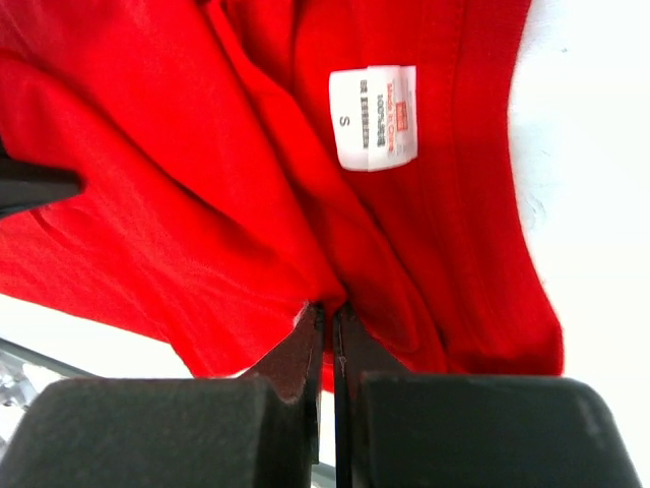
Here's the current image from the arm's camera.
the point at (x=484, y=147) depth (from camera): 109 mm.
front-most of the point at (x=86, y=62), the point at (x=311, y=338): The point at (x=311, y=338).
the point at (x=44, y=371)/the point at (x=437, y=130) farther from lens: The point at (x=44, y=371).
